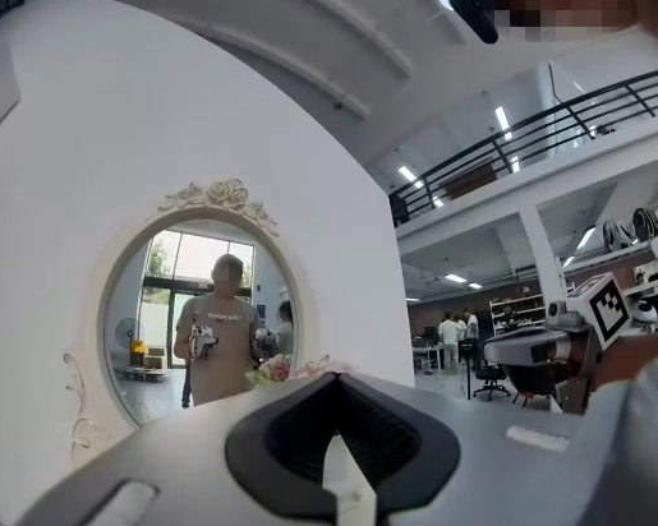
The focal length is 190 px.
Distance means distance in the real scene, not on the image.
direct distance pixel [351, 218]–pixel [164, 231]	658 millimeters.
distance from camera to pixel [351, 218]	812 millimeters.
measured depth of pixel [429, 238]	2714 millimeters.
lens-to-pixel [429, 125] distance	3607 millimeters.
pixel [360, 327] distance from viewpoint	642 millimeters.
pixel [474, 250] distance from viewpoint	3262 millimeters.
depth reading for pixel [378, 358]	659 millimeters.
